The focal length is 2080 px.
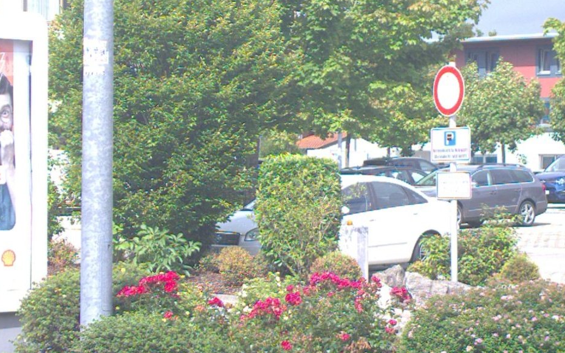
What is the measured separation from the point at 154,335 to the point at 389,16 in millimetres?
19210

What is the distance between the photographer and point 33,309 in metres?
13.8

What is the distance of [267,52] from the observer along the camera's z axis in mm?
26486

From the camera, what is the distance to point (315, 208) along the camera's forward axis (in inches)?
982

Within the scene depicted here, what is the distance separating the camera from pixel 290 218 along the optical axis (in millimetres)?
25395

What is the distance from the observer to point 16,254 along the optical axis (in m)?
13.7

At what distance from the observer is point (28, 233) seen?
1376 centimetres

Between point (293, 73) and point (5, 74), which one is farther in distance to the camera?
point (293, 73)

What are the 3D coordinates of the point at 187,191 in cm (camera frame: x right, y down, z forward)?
(-122, 20, 2686)

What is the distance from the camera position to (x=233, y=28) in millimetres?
26434

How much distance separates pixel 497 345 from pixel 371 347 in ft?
2.77

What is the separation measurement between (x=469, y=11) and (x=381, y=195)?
781 centimetres

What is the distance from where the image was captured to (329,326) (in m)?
11.1

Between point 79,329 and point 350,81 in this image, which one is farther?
point 350,81

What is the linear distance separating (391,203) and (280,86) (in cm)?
342

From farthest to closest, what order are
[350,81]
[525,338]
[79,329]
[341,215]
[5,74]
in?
[350,81] > [341,215] > [5,74] > [79,329] > [525,338]

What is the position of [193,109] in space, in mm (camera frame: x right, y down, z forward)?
(-1121, -845, 26265)

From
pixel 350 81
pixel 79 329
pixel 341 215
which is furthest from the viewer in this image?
pixel 350 81

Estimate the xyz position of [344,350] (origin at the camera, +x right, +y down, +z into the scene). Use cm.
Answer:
(32, 91, 1092)

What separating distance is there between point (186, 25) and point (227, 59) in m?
0.73

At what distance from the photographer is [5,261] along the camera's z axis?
1364cm

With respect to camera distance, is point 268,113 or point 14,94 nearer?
point 14,94

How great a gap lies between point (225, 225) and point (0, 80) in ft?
46.8
